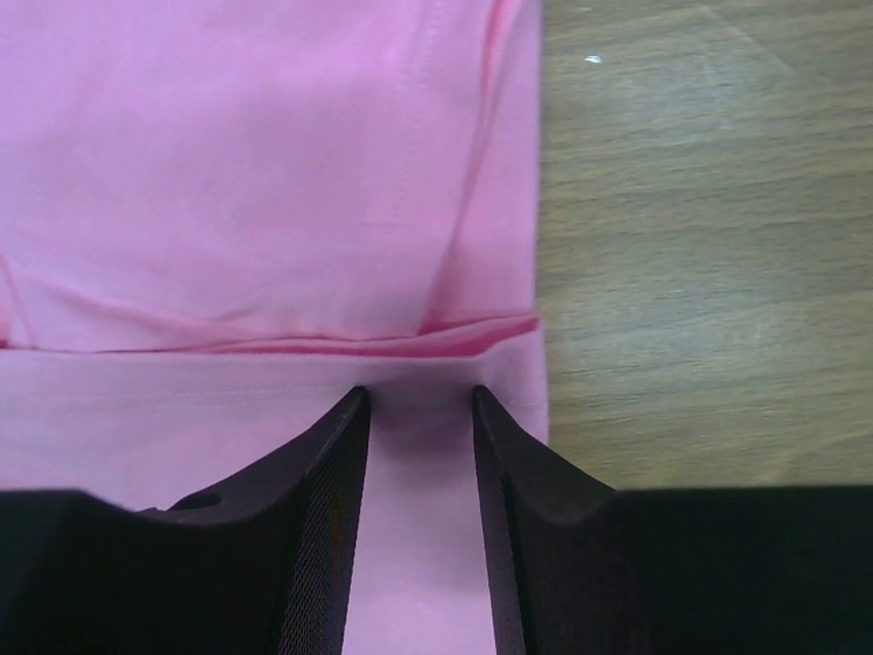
> how far do the fingers have to go forward to get to the pink cloth @ [268, 201]
(1) 29.8 cm
(2) 3.2 cm
(3) 6.8 cm
(4) 14.2 cm
(2)
> Lateral shift needed to align the end effector with the pink cloth @ [268, 201]?
(1) 3.8 cm to the right
(2) 3.8 cm to the left
(2)
